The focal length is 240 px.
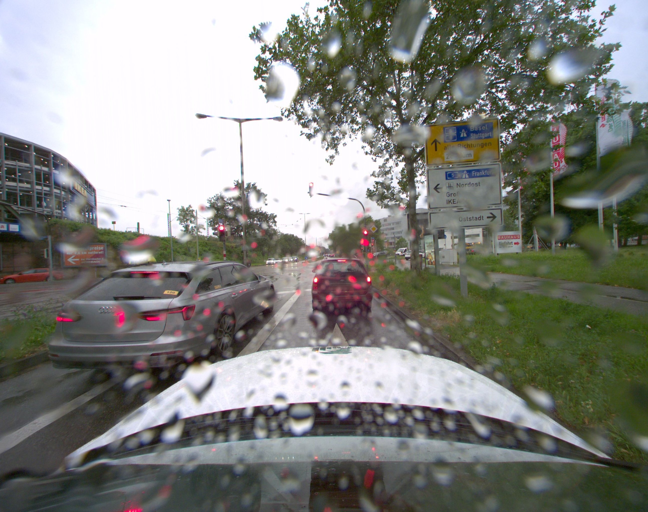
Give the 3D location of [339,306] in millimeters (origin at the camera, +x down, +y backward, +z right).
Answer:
(1286, -6122, 269)

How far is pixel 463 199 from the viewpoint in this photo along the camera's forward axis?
6691mm

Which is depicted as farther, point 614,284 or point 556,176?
point 614,284

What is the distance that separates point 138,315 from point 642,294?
11.4m

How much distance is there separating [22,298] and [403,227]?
19.4m

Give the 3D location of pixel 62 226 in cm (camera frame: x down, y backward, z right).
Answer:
(-331, -2859, -3132)

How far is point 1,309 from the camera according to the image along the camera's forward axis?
9.48m

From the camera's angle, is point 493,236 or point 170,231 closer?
point 493,236

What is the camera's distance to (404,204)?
707 cm

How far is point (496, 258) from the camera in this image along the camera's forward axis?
18.6 m

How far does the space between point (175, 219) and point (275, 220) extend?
24804 millimetres

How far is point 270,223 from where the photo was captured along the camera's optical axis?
67.7 m

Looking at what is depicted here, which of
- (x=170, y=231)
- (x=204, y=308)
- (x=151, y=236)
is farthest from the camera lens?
(x=151, y=236)

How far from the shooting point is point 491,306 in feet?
18.3

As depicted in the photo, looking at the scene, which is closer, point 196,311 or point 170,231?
point 196,311

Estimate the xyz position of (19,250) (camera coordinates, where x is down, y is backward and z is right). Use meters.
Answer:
(-0.48, -26.62, -33.96)

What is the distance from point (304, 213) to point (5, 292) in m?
40.2

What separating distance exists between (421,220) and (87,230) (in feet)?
132

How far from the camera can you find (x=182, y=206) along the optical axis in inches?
1809

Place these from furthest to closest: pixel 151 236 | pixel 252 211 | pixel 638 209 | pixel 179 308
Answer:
pixel 252 211, pixel 151 236, pixel 638 209, pixel 179 308

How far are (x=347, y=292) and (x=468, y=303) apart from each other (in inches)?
123

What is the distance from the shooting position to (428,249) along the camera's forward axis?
7.03m

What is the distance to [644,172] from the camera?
8023 millimetres
